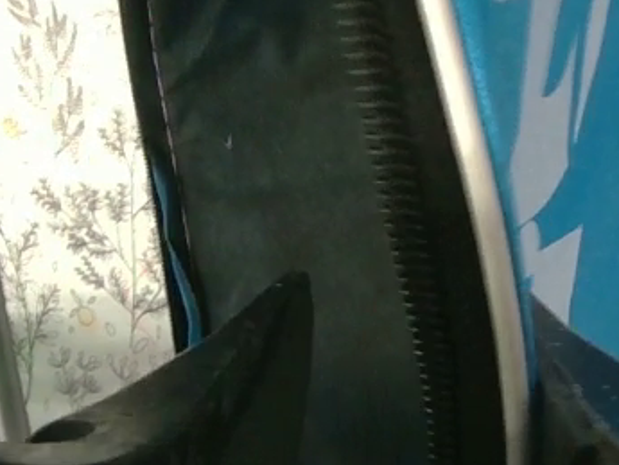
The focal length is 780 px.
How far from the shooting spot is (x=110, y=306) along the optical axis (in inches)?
15.15

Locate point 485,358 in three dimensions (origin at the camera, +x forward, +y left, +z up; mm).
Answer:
(92, -21, -15)

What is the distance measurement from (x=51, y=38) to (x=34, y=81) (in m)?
0.022

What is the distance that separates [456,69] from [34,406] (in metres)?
0.379

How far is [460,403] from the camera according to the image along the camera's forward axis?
93 mm

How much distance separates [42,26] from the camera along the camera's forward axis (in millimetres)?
356

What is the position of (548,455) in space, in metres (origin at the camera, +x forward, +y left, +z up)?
(0.069, -0.022, -0.020)

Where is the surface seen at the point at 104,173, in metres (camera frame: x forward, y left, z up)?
(0.366, 0.092, 0.027)

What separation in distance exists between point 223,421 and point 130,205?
29.6cm

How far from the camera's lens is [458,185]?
0.295ft

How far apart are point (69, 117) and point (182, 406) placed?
0.303 meters

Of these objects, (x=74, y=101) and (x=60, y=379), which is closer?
(x=74, y=101)

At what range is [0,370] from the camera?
1.374ft

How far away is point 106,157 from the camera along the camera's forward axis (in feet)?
1.191

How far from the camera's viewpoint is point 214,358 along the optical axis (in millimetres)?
100

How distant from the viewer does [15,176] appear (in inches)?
15.08

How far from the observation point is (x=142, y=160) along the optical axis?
0.354m

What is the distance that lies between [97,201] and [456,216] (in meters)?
0.303
